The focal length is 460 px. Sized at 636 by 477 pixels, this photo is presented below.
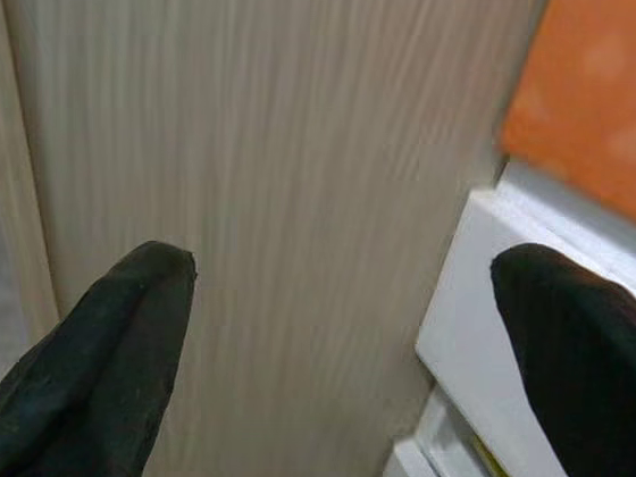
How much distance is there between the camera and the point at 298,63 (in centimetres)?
20.8

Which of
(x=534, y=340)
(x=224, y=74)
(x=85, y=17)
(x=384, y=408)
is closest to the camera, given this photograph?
(x=534, y=340)

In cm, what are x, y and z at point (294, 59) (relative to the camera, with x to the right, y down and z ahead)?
(-1.1, -8.1, 20.7)

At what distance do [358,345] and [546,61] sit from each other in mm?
215

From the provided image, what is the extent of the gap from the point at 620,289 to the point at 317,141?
17.6 cm

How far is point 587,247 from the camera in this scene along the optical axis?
24.0 centimetres

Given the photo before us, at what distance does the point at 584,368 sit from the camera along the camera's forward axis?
0.07m

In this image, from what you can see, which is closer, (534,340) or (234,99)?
(534,340)

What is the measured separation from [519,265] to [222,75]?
0.15m

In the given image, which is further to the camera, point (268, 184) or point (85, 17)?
point (268, 184)

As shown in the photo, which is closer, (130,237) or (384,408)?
(130,237)

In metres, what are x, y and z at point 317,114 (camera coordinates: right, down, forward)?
(0.000, -0.061, 0.225)

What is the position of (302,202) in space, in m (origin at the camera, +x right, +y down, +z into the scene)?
(-0.008, -0.019, 0.250)

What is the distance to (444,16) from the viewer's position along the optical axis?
0.732 feet

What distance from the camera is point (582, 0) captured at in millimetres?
239

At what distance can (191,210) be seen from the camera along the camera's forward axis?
22.7 centimetres

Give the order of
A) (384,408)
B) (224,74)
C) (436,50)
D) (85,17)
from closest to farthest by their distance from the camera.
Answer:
1. (85,17)
2. (224,74)
3. (436,50)
4. (384,408)

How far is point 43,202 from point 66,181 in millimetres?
14

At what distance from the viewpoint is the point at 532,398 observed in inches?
3.45

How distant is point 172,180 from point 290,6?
0.306ft

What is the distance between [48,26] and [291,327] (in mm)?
206

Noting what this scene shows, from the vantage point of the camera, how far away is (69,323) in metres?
0.06

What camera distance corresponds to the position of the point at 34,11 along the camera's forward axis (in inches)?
6.37
